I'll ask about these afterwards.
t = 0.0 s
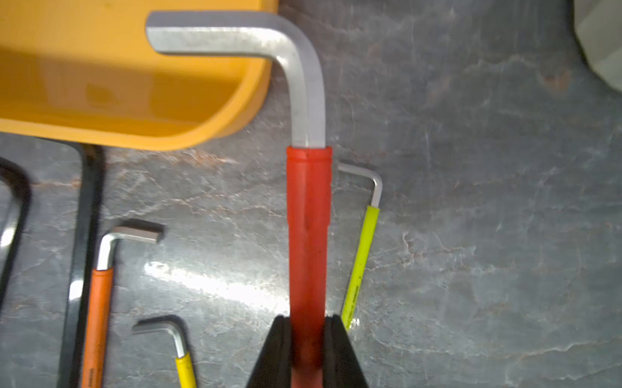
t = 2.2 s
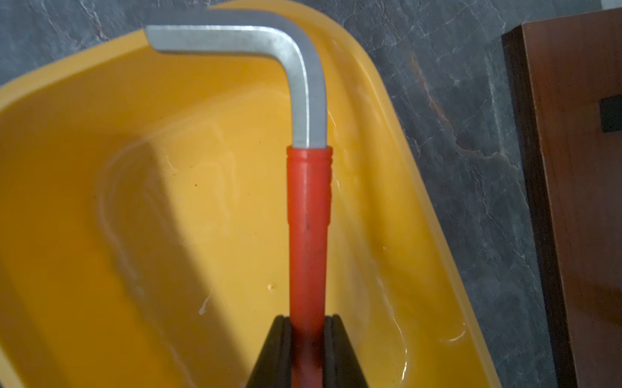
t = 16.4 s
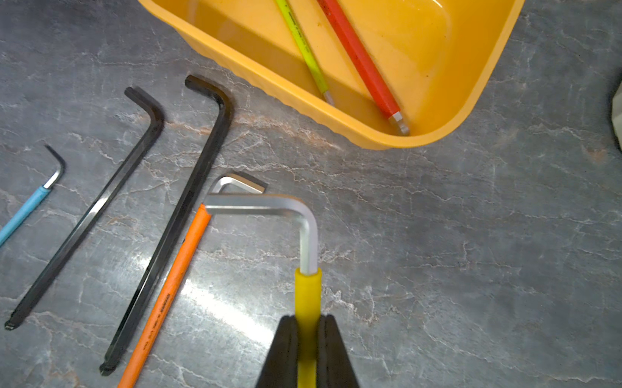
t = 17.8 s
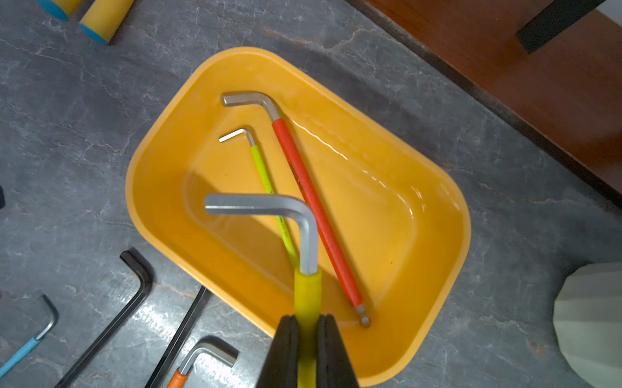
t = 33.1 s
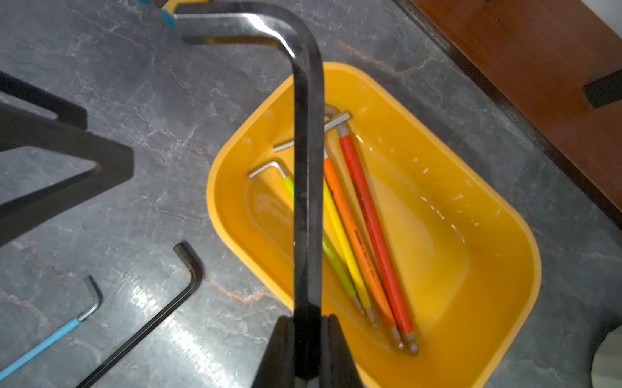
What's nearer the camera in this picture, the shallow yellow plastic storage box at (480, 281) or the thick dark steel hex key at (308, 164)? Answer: the thick dark steel hex key
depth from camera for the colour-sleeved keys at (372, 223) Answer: 24.0 cm
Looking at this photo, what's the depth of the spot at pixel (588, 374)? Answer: 26.1 cm
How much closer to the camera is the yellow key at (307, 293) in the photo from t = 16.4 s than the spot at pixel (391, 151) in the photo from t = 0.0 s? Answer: 8.9 cm
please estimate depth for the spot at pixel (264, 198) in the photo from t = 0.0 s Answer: 17.5 cm
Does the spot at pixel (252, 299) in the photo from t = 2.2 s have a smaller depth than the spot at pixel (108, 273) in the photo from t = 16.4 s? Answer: yes
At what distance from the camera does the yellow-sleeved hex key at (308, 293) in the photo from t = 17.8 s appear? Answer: 8.4 cm
